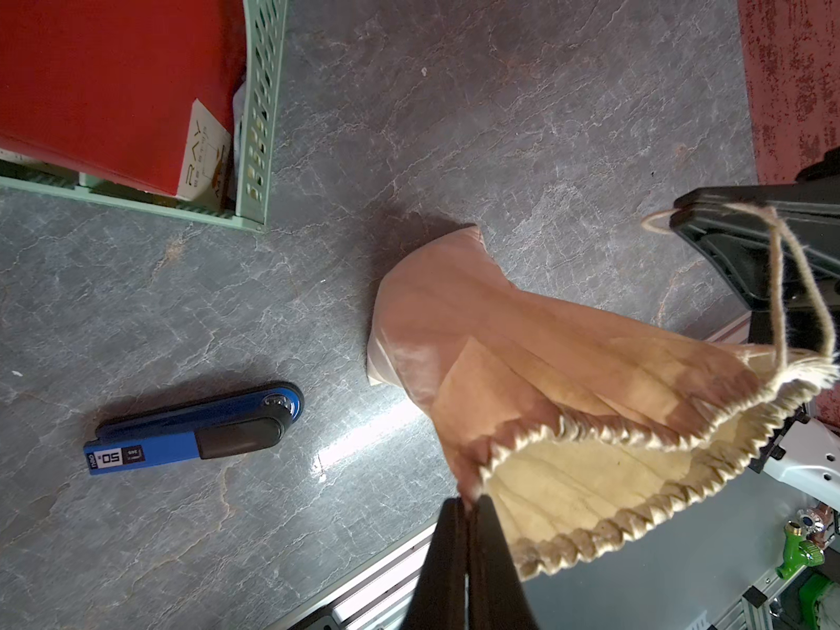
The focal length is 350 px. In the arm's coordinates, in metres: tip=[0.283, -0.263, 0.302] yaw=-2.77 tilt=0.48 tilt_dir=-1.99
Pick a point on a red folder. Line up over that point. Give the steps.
Red folder: pixel (88, 75)
Spot straight below the gripper: (371, 326)
Gap right in the picture ~ -0.113 m
Gap up in the picture ~ 0.128 m
Picture right, in the arm's axes = (cos(yaw), sin(yaw)) = (cos(-2.77), sin(-2.77)) = (-0.932, -0.363)
Picture up, in the arm's axes = (-sin(yaw), cos(yaw)) = (0.363, -0.932)
Move = gap right * picture right + gap up * picture up = -0.113 * (-0.932, -0.363) + 0.128 * (0.363, -0.932) = (0.152, -0.078) m
Goal = tip + move = (0.283, -0.263) + (0.152, -0.078) = (0.435, -0.341) m
Distance to move = sqrt(0.152**2 + (-0.078)**2) = 0.171 m
Lined up before moving (within 0.02 m)? 0.171 >= 0.02, so no
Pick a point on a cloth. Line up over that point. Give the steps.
Cloth: pixel (599, 418)
Spot straight below the gripper: (371, 326)
Gap right in the picture ~ 0.046 m
Gap up in the picture ~ 0.016 m (measured in the arm's xy plane; from this camera angle, the point appears below the landing spot)
Picture right, in the arm's axes = (cos(yaw), sin(yaw)) = (cos(-2.77), sin(-2.77)) = (-0.932, -0.363)
Picture up, in the arm's axes = (-sin(yaw), cos(yaw)) = (0.363, -0.932)
Move = gap right * picture right + gap up * picture up = 0.046 * (-0.932, -0.363) + 0.016 * (0.363, -0.932) = (-0.037, -0.032) m
Goal = tip + move = (0.283, -0.263) + (-0.037, -0.032) = (0.246, -0.295) m
Distance to move = sqrt((-0.037)**2 + (-0.032)**2) = 0.049 m
Lined up before moving (within 0.02 m)? 0.049 >= 0.02, so no
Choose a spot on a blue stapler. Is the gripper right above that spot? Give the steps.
Blue stapler: pixel (238, 423)
Spot straight below the gripper: (371, 326)
Gap right in the picture ~ -0.111 m
Gap up in the picture ~ -0.059 m
Picture right, in the arm's axes = (cos(yaw), sin(yaw)) = (cos(-2.77), sin(-2.77)) = (-0.932, -0.363)
Picture up, in the arm's axes = (-sin(yaw), cos(yaw)) = (0.363, -0.932)
Move = gap right * picture right + gap up * picture up = -0.111 * (-0.932, -0.363) + (-0.059) * (0.363, -0.932) = (0.082, 0.095) m
Goal = tip + move = (0.283, -0.263) + (0.082, 0.095) = (0.365, -0.168) m
Distance to move = sqrt(0.082**2 + 0.095**2) = 0.125 m
Lined up (within 0.02 m)? 0.125 >= 0.02, so no
